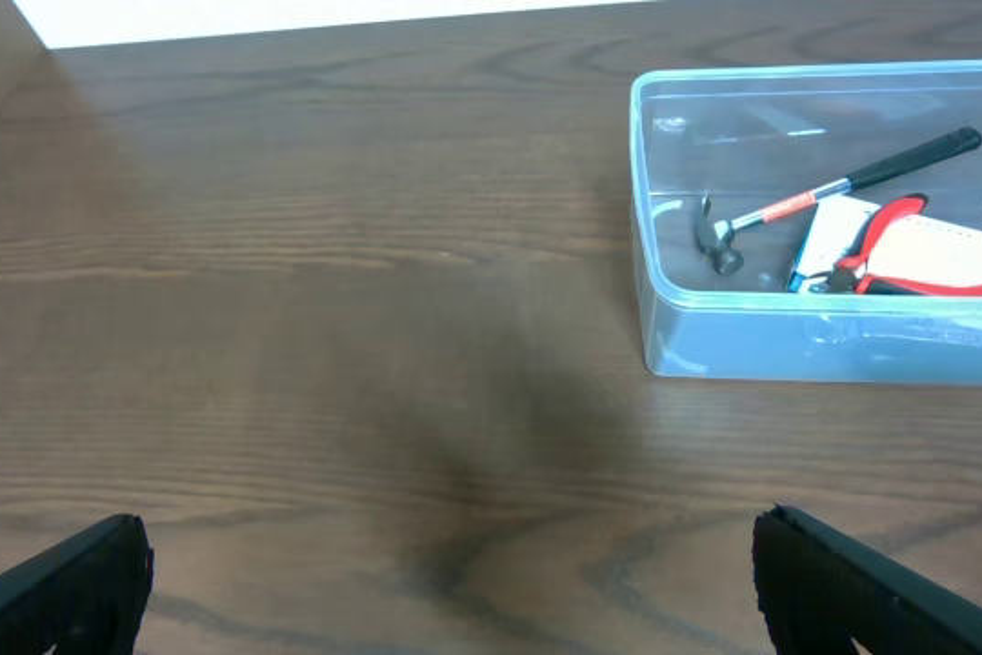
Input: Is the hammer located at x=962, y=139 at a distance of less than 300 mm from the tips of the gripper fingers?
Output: No.
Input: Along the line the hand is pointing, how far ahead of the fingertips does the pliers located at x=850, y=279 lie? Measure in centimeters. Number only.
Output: 26.3
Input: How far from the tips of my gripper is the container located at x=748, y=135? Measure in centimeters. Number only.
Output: 40.2
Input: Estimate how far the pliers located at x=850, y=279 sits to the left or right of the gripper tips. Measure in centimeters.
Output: right: 23.0
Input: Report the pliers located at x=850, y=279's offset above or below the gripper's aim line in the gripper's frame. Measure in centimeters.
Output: down: 5.7
